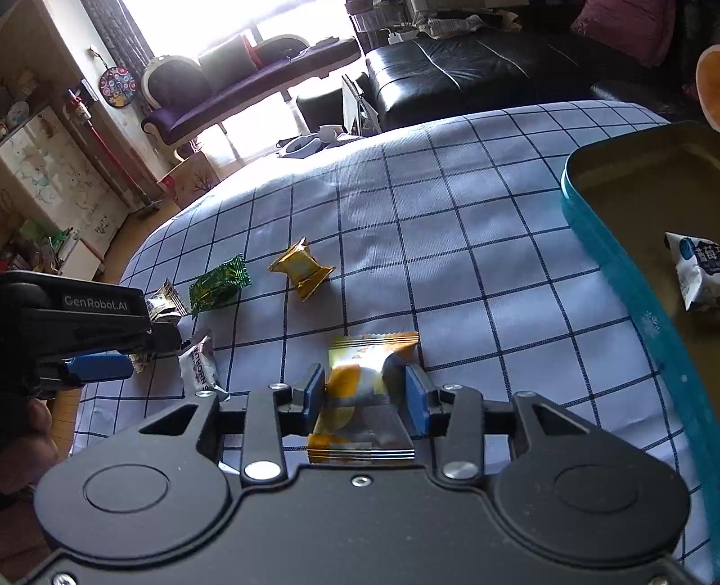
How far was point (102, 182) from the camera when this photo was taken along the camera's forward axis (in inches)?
74.43

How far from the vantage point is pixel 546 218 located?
0.629ft

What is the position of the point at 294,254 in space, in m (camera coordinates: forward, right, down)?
(0.216, -0.045, -0.025)

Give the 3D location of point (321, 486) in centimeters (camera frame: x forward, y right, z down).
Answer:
(5.3, -0.8, 3.4)

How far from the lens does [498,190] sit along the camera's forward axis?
21.5 centimetres

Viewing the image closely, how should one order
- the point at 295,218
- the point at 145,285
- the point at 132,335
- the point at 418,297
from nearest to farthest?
the point at 132,335 < the point at 418,297 < the point at 295,218 < the point at 145,285

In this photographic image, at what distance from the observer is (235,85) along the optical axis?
1.954 m

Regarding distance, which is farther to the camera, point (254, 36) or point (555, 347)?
point (254, 36)

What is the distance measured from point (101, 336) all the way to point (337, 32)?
271.4 centimetres

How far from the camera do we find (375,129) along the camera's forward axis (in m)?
0.656

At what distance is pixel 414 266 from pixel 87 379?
0.224 metres

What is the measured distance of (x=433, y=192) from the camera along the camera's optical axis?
9.10 inches

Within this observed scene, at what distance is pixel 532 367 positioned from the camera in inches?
5.87

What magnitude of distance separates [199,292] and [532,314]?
231mm

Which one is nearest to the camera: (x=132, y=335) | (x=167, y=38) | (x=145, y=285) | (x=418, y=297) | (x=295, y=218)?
(x=132, y=335)

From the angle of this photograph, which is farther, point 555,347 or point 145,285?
point 145,285

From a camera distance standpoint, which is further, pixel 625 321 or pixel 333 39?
pixel 333 39

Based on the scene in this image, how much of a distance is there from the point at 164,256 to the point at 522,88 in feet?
3.461

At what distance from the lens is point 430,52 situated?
1.186 meters

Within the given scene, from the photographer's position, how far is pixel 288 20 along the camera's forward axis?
1.911 meters

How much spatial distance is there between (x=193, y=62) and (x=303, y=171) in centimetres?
259.0

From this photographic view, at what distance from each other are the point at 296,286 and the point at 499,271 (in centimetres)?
12.5

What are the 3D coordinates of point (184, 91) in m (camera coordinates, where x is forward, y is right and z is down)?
(1.962, -1.368, -1.541)
